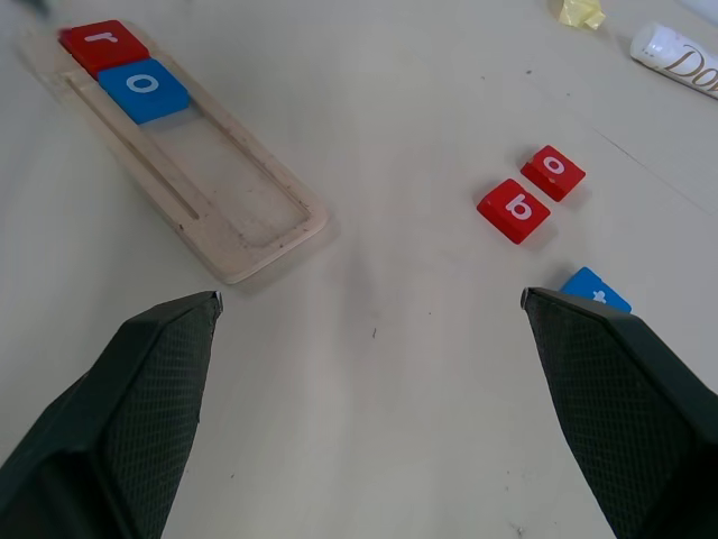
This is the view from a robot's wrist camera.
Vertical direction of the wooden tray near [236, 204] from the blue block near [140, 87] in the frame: down
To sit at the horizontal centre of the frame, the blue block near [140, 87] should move right.
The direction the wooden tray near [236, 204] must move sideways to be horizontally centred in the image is right.
